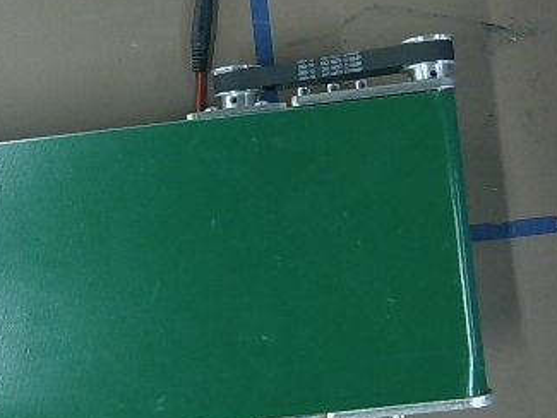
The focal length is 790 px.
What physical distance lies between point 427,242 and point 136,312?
0.145 meters

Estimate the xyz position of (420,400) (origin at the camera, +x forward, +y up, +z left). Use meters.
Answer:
(0.382, -0.092, -0.068)

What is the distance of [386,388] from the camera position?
38.2 centimetres

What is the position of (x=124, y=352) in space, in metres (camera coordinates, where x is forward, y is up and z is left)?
(0.384, -0.069, 0.075)

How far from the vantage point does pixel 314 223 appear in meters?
0.383

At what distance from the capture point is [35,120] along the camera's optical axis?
0.448m

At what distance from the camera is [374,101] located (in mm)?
381

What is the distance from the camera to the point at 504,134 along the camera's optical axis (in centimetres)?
44.9

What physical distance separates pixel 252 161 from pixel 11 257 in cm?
12.6

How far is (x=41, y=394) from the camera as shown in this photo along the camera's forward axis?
384mm

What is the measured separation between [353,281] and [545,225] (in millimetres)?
136

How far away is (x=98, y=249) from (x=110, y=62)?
12.1cm

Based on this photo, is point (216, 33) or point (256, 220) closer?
point (256, 220)

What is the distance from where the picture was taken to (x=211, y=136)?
382mm

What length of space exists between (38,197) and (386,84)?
0.184 meters

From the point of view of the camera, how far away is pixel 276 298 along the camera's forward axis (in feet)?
1.258

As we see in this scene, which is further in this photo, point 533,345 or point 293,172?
point 533,345

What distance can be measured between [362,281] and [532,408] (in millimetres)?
148

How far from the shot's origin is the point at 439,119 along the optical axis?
1.251ft

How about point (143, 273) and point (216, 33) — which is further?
point (216, 33)

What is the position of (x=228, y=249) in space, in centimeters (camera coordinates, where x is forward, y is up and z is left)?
(38.3, -1.9, 2.4)
